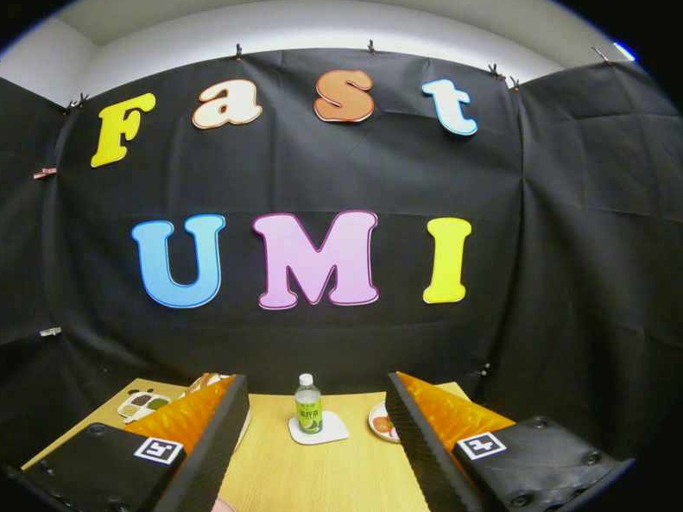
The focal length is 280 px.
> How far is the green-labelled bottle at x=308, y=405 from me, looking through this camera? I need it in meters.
0.536 m
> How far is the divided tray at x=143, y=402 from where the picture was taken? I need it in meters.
0.616 m
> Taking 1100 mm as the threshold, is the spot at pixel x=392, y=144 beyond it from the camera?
no
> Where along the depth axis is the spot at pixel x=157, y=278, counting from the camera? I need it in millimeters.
752 mm
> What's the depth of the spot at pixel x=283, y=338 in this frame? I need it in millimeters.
804 mm
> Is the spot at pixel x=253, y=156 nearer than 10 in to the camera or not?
no
